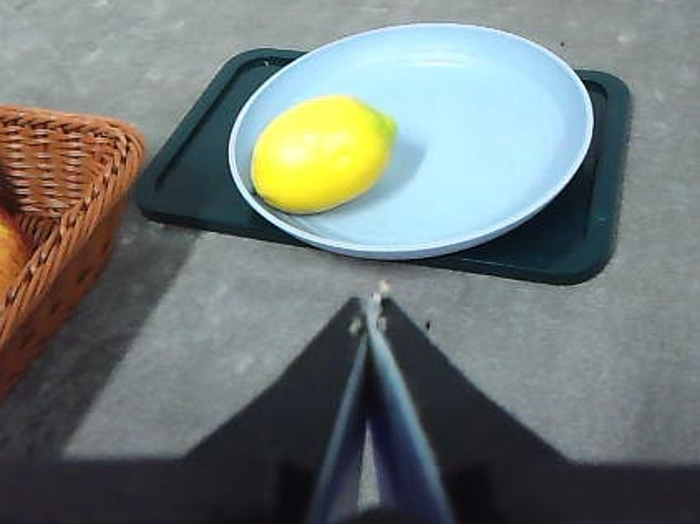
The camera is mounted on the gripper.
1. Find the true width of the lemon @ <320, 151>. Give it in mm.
It's about 70 millimetres across.
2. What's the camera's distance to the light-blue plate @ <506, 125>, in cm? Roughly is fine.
Its depth is about 43 centimetres.
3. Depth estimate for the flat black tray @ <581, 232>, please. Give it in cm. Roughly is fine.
It's roughly 37 centimetres from the lens.
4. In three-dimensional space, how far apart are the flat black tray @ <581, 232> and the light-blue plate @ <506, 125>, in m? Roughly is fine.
Straight line: 0.09 metres.
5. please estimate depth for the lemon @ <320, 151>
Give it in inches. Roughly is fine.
Roughly 14 inches.
